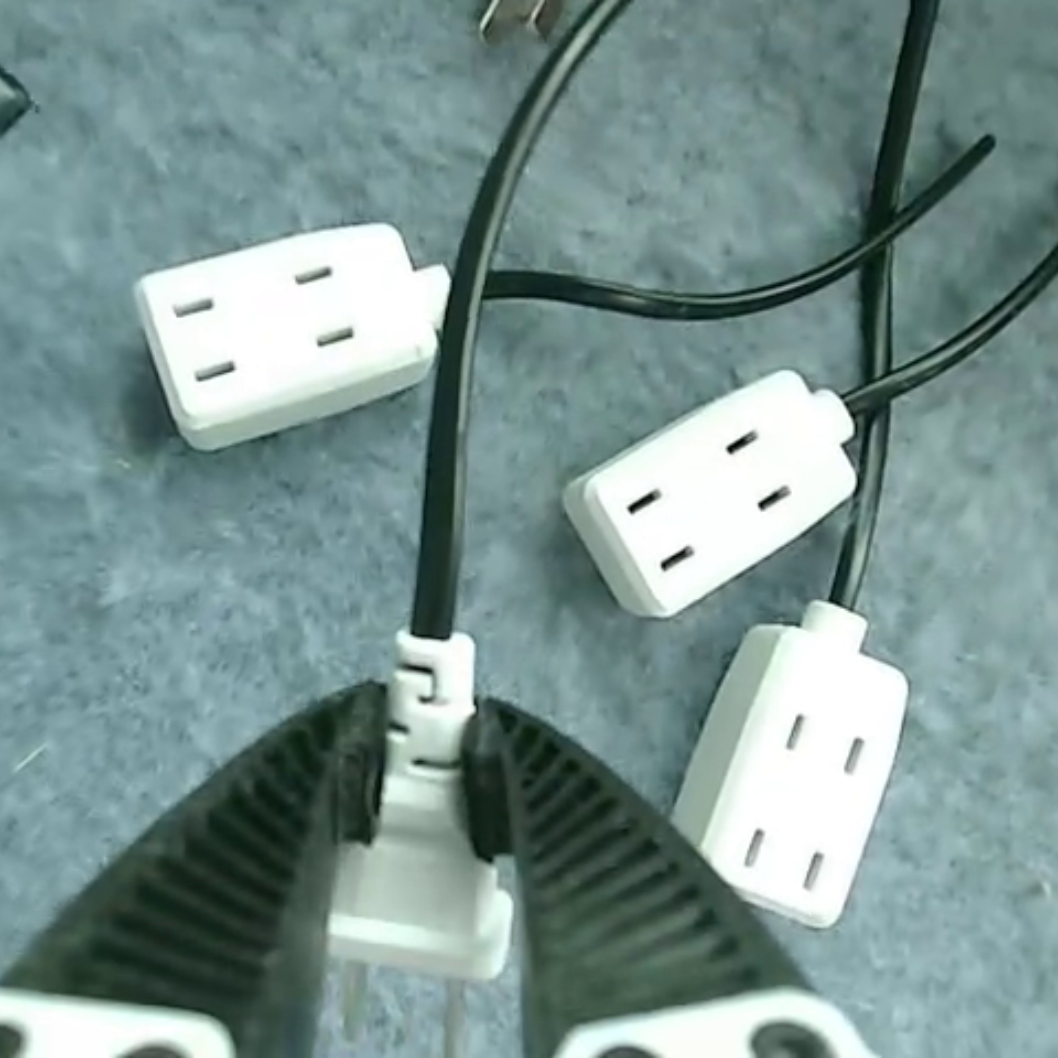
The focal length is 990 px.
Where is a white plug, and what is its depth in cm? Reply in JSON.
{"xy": [289, 331], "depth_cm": 17.4}
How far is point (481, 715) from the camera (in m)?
0.11
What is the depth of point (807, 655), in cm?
18.0
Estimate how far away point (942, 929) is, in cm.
19.8
